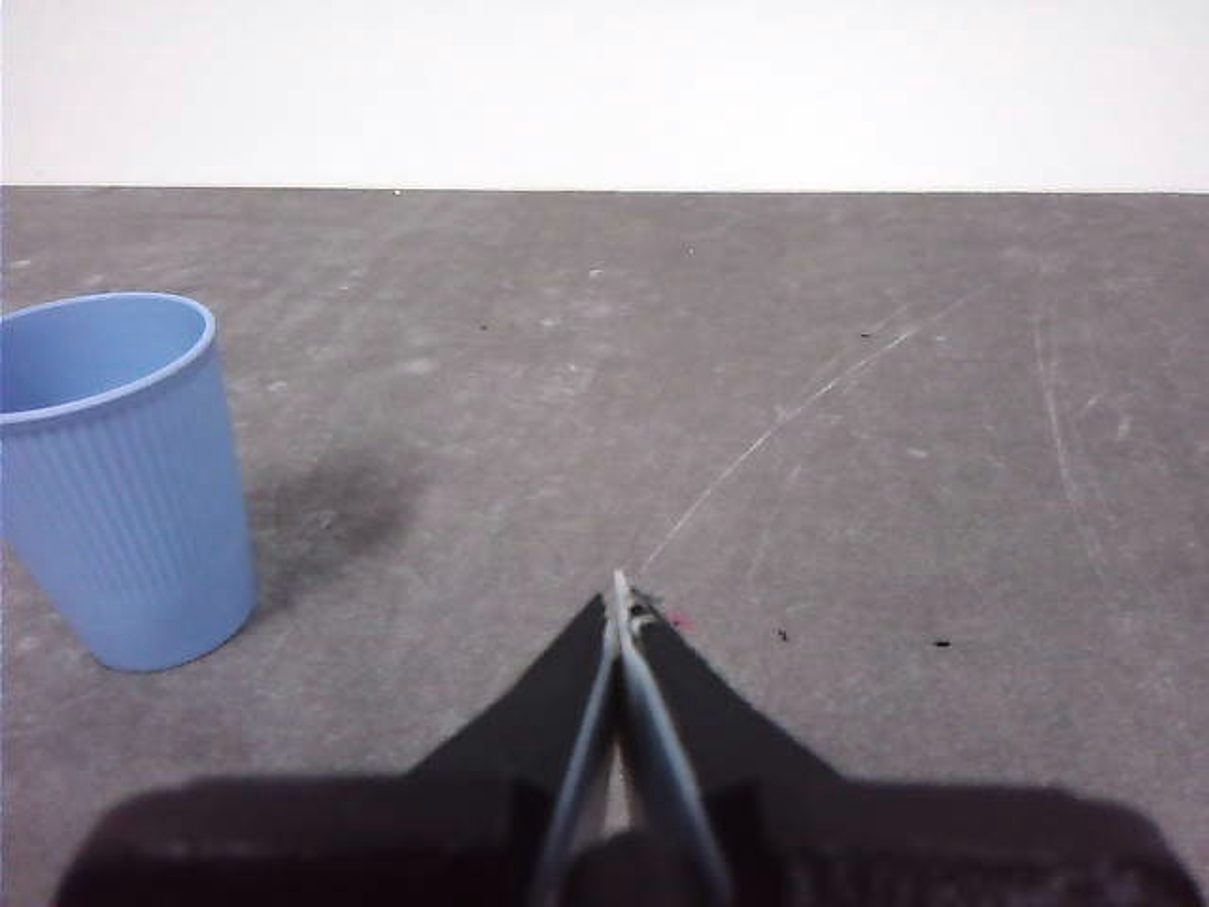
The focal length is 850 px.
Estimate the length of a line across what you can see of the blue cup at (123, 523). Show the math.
Physical size ≈ 12.2 cm
Edge pixels: (89, 297), (145, 669)
Size in the image = √((145 − 89)² + (669 − 297)²) = 376 px
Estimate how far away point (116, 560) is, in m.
0.25
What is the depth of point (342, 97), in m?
0.70
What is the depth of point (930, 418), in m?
0.41
